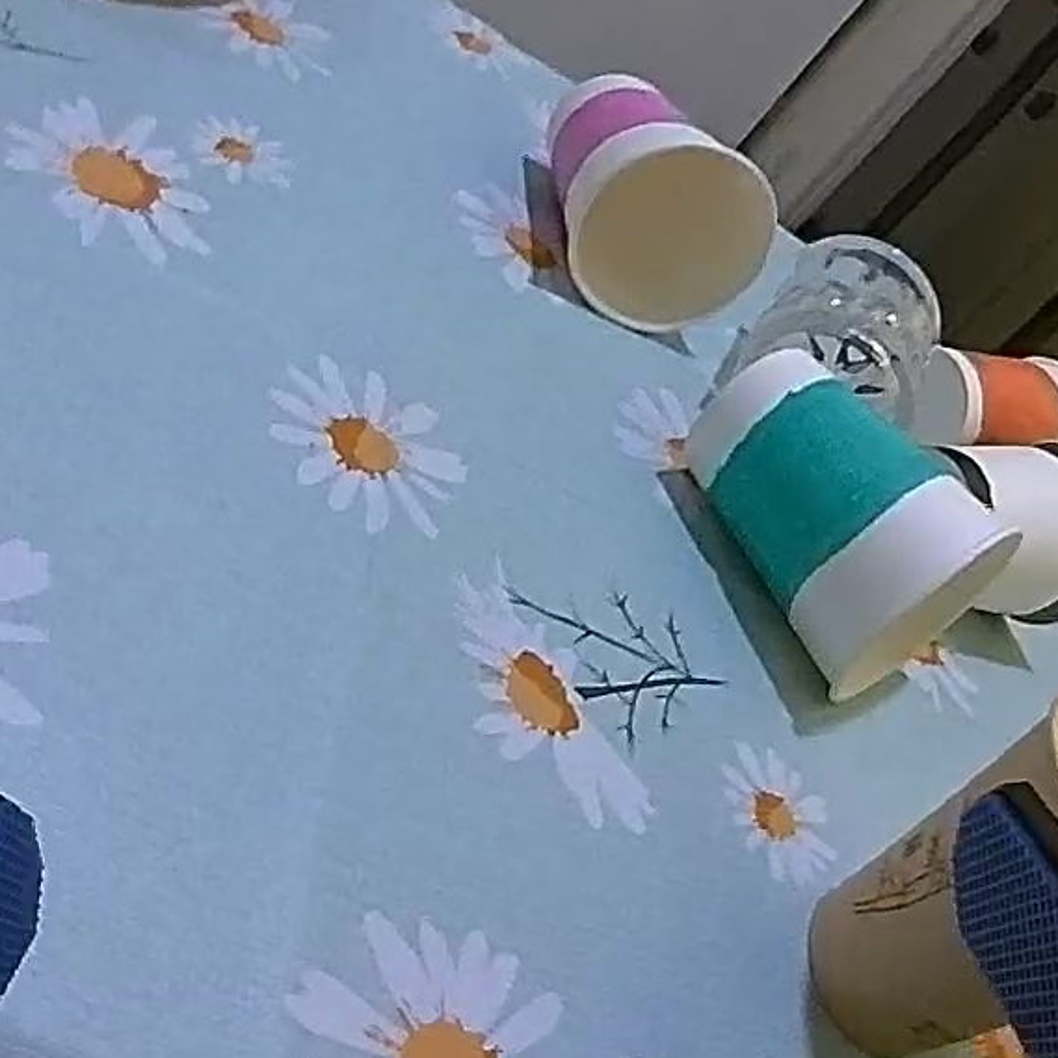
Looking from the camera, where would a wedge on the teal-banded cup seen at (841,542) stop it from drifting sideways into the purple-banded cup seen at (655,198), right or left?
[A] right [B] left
B
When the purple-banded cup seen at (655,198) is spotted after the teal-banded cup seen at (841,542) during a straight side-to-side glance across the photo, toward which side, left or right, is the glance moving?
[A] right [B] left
B
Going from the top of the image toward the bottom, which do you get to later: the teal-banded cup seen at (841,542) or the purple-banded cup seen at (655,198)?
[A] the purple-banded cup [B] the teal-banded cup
B
